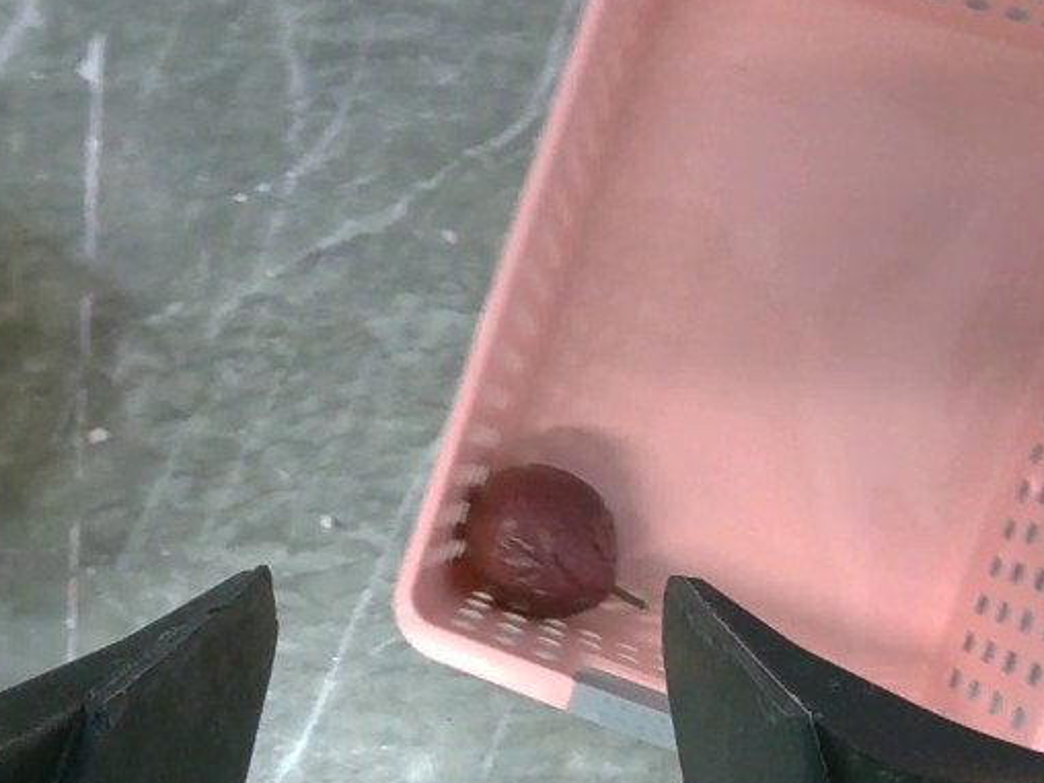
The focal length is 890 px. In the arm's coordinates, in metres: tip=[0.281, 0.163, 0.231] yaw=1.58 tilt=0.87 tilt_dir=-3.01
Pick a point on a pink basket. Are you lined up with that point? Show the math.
Pink basket: at (929, 259)
Where the gripper would land if it went straight down: (558, 529)
Error right in the image ≈ 0.143 m
Error up in the image ≈ 0.104 m
Image right, in the arm's axes = (cos(yaw), sin(yaw)) = (cos(1.58), sin(1.58)) = (-0.009, 1.000)
Image up, in the arm's axes = (-sin(yaw), cos(yaw)) = (-1.000, -0.009)
Move = error right * image right + error up * image up = 0.143 * (-0.009, 1.000) + 0.104 * (-1.000, -0.009) = (-0.105, 0.142) m
Goal = tip + move = (0.281, 0.163) + (-0.105, 0.142) = (0.176, 0.305) m
Length of the move = sqrt((-0.105)^2 + 0.142^2) = 0.177 m
Lined up (within 0.02 m)? 0.177 >= 0.02, so no
